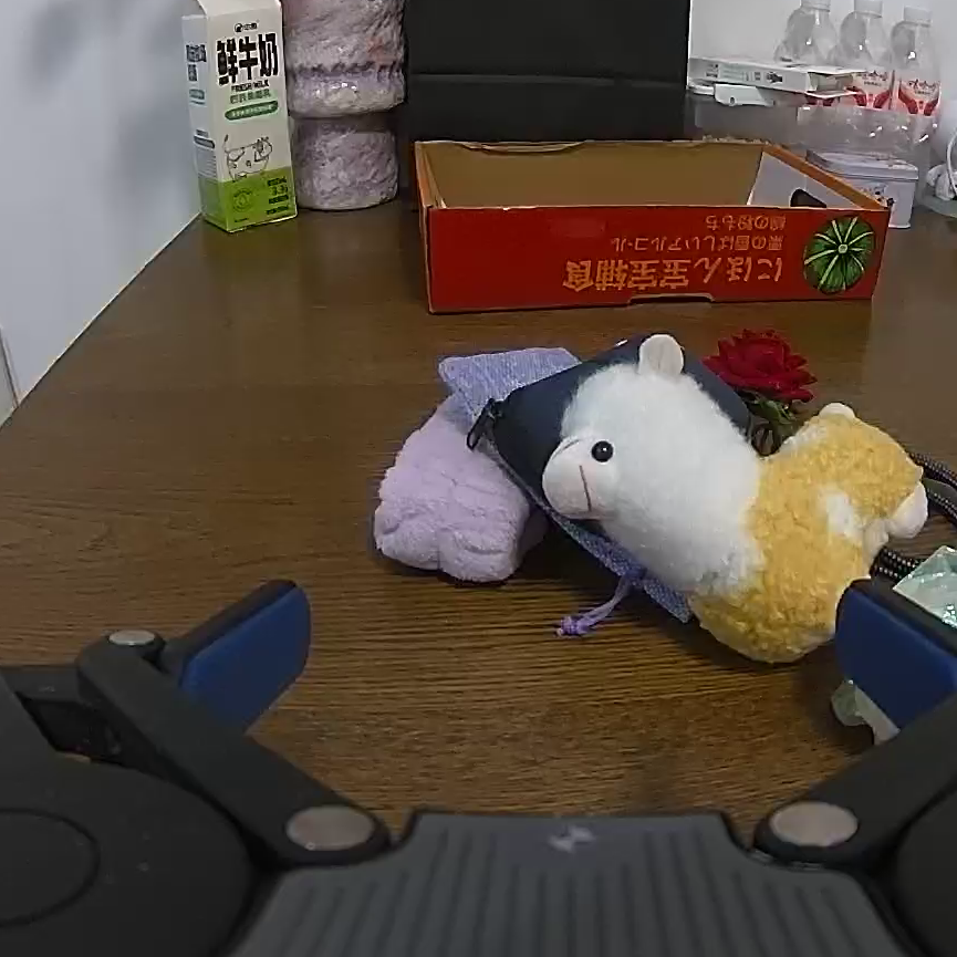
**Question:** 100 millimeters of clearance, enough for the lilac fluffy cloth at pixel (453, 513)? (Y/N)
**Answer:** Y

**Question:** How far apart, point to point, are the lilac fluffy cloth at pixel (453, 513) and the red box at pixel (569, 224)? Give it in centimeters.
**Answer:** 26.8 centimeters

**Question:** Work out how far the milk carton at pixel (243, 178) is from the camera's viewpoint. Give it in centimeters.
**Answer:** 66.6 centimeters

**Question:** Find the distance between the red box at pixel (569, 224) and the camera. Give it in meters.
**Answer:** 0.506 meters

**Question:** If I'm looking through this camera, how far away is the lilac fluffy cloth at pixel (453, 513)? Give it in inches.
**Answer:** 11.2 inches

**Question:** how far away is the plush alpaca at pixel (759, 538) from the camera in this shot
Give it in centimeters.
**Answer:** 24.0 centimeters

